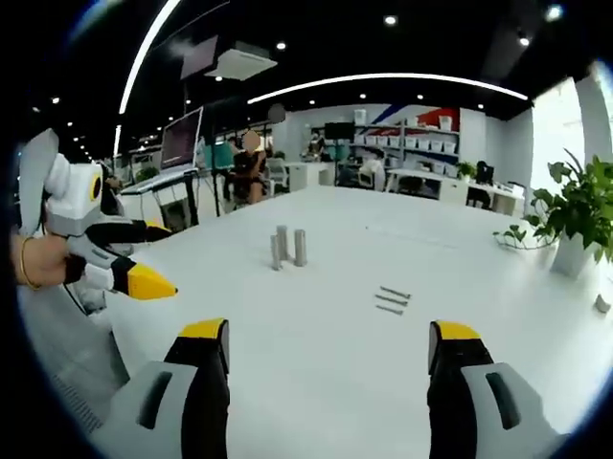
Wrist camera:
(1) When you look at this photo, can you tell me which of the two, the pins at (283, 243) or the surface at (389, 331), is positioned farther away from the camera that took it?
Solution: The pins at (283, 243) sits farther back.
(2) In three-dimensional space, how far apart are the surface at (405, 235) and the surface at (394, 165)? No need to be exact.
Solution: Just about 196 inches.
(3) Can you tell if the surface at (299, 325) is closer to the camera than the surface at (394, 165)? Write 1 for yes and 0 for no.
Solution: 1
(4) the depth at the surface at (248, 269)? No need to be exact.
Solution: Looks like 14 inches.
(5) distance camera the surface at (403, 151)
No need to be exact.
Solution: The depth is 181 inches.
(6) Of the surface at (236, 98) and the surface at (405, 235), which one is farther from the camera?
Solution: The surface at (236, 98) is further away.
